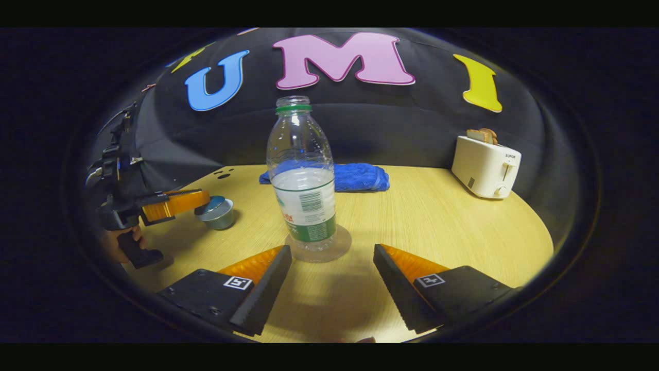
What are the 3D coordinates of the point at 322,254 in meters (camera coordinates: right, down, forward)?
(-0.010, 0.085, 0.194)

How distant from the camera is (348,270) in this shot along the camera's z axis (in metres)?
0.176

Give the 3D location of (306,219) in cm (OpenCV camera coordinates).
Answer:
(-2.5, 2.6, 16.4)

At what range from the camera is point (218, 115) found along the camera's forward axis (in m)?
0.416

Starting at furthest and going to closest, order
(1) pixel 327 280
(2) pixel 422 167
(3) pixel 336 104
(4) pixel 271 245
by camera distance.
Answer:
(2) pixel 422 167 > (3) pixel 336 104 > (4) pixel 271 245 > (1) pixel 327 280

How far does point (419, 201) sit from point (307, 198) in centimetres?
26.9

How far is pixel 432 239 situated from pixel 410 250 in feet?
0.172

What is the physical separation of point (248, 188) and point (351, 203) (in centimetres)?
30.0

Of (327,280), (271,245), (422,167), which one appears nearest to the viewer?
(327,280)

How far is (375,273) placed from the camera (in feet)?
0.547

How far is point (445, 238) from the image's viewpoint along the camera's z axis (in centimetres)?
19.8

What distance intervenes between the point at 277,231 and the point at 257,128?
462mm

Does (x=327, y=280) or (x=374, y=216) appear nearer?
(x=327, y=280)

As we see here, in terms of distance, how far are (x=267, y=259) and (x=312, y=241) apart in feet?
0.263

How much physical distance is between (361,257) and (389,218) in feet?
0.354

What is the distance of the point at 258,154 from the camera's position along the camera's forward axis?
1.905 feet

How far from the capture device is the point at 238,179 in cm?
48.9

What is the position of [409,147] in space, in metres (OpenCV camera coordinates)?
(0.262, -0.191, 0.440)

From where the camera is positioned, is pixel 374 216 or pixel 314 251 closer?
pixel 314 251

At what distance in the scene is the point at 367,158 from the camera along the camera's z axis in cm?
51.2

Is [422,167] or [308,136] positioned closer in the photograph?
[308,136]

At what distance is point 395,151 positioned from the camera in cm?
46.7

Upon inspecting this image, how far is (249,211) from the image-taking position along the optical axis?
30.9cm
